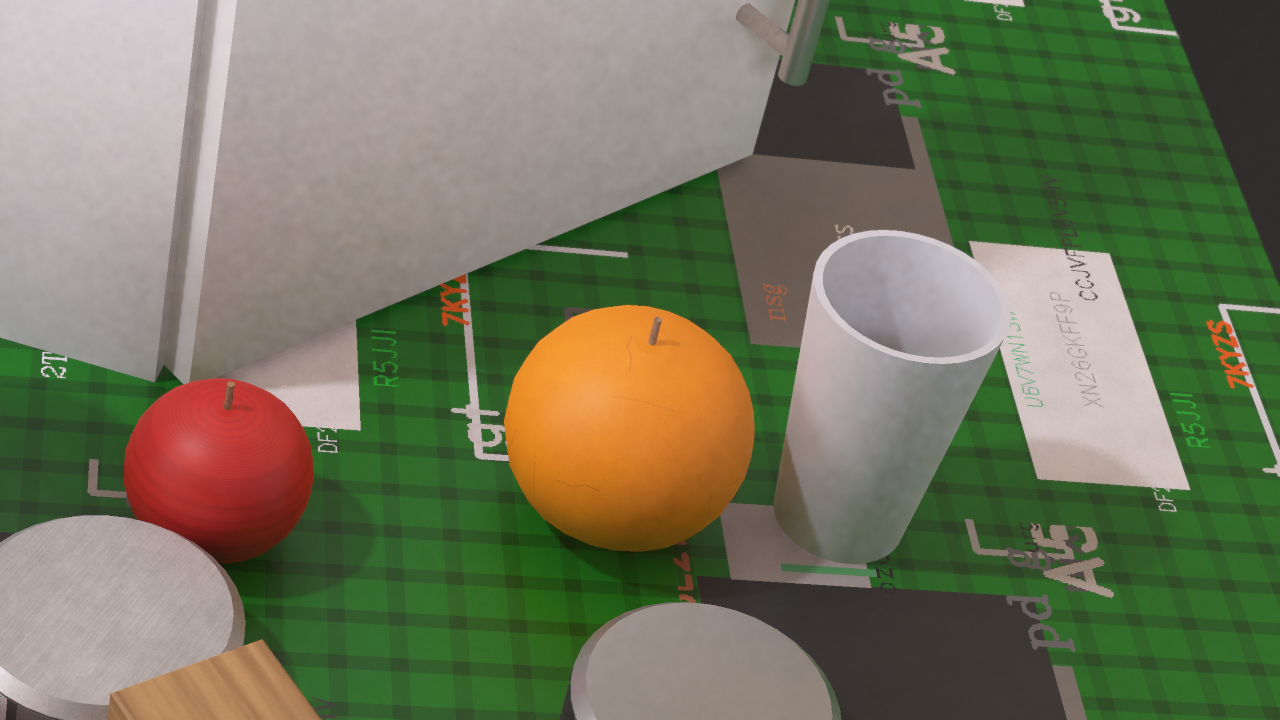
Now find how far the cup @ column 877, row 394 is from pixel column 1014, row 287. Use centimetres. No need to be exact. Write numbers in words.
Twenty-one centimetres
How far is pixel column 741, row 165 to pixel column 769, row 314 (centimetres)? No need to be exact. Write numbers in words.
Nine centimetres
So how far away from us is the cup @ column 877, row 394 in this picture (centimetres)? No need to be exact. Write numbers in words.
Ninety-three centimetres
